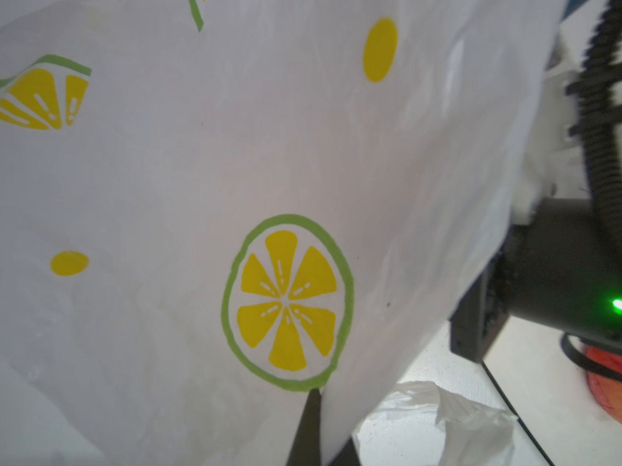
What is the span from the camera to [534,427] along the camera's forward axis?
25.9 cm

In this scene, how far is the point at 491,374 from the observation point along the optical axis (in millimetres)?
258

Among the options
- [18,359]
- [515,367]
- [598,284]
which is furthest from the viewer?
[515,367]

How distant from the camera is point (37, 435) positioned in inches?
8.25

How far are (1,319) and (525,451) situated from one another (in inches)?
19.52

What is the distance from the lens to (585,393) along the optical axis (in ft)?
0.883

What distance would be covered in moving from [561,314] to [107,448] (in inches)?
13.02

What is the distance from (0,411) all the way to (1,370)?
32 millimetres

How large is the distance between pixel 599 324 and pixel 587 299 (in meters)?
0.012

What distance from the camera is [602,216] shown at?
0.100m

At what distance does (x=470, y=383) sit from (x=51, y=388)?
0.387m

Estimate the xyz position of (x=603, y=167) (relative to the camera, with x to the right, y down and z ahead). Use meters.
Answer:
(0.107, -0.023, 0.099)

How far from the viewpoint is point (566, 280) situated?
0.351 feet

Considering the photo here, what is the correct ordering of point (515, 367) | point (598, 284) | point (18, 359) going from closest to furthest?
1. point (598, 284)
2. point (18, 359)
3. point (515, 367)

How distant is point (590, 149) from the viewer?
0.330 ft

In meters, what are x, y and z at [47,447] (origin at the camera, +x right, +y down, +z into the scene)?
(-0.226, 0.171, 0.209)

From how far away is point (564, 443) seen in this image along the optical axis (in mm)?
260

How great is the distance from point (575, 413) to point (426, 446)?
0.166m

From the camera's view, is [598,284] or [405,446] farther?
[405,446]

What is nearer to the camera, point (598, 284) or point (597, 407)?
point (598, 284)

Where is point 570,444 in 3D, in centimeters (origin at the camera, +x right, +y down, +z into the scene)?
(26.8, 20.5, 26.0)

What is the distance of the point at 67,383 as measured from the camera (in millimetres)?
214
